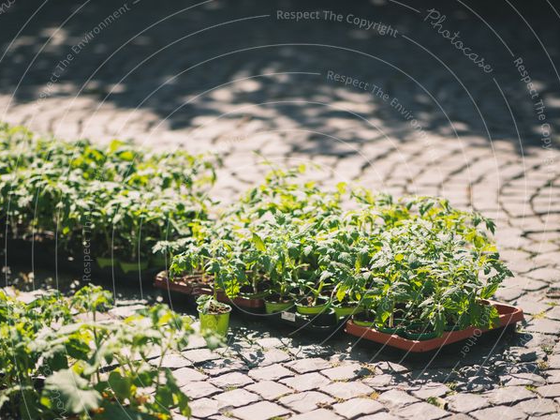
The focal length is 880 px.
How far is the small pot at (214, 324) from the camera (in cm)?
573.4
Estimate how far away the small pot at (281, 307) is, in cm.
598.8
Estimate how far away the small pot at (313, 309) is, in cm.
582.4
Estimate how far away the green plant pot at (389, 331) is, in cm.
553.9
